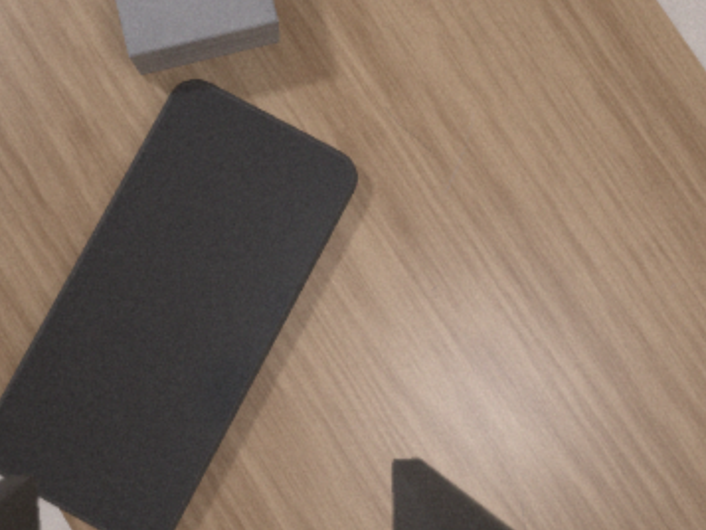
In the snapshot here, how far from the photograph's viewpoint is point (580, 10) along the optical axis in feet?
1.115

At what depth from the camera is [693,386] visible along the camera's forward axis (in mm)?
336

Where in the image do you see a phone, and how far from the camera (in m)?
(169, 313), 0.318 m

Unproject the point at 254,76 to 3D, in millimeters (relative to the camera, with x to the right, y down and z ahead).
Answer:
(-35, -67, 332)

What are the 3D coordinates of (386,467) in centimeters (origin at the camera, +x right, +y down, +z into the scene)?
(1.1, 6.8, 32.9)

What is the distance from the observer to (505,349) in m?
0.333

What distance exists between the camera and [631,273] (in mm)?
337

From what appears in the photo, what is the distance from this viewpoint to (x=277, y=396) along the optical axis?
32.7 centimetres

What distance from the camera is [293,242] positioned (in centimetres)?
32.2

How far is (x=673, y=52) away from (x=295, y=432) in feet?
0.618

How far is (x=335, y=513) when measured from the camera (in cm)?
32.7

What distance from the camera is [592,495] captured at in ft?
1.090
